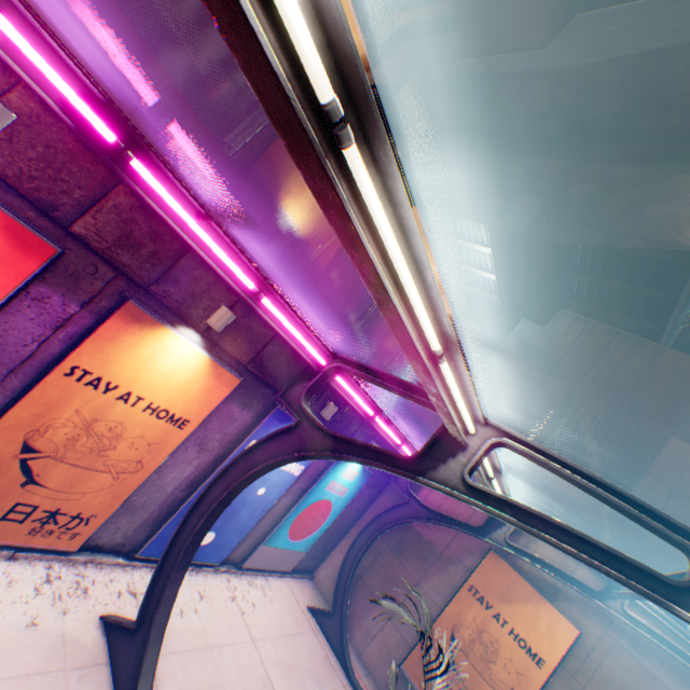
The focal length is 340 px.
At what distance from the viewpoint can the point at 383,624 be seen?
1158 centimetres

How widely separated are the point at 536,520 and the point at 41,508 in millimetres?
7525

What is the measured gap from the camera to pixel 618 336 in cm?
1329

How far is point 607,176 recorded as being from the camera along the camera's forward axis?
6.81 meters

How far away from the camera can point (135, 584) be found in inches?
281

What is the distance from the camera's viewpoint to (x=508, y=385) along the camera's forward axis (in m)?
14.1

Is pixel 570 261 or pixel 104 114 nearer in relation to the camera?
pixel 104 114

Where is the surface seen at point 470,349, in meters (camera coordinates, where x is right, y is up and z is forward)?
(7.32, -0.28, 20.11)

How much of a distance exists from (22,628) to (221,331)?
5237 mm

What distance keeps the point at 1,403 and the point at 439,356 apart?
5.97 meters

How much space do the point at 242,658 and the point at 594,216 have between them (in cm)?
1256

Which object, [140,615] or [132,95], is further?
[140,615]

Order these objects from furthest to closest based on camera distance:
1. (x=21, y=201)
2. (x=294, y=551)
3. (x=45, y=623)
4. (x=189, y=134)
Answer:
(x=294, y=551)
(x=45, y=623)
(x=189, y=134)
(x=21, y=201)

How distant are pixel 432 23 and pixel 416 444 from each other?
45.9 feet

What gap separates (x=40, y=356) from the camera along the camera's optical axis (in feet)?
16.0

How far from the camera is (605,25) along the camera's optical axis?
673 cm

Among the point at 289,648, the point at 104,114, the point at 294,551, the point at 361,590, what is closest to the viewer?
the point at 104,114

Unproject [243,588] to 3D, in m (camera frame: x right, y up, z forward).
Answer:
(-2.86, -6.82, 9.67)

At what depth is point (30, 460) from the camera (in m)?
5.27

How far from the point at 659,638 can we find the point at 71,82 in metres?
14.3

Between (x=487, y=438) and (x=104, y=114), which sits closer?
(x=104, y=114)

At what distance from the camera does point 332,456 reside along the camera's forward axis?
5875 millimetres

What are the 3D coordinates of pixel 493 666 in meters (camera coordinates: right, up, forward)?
(4.01, -8.71, 9.34)
